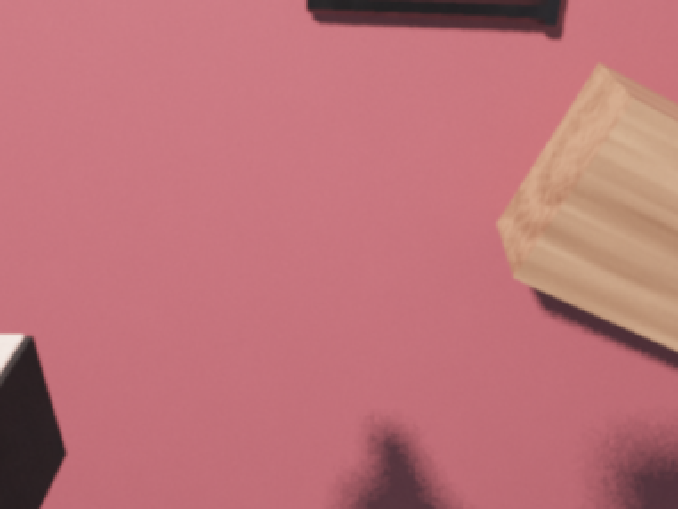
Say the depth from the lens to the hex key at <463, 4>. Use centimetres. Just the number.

17.7

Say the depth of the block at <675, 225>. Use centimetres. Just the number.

17.5

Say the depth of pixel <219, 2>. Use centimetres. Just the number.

18.5

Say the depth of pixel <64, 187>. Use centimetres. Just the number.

21.0

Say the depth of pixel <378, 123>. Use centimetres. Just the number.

19.7

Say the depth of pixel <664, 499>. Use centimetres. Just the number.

25.7

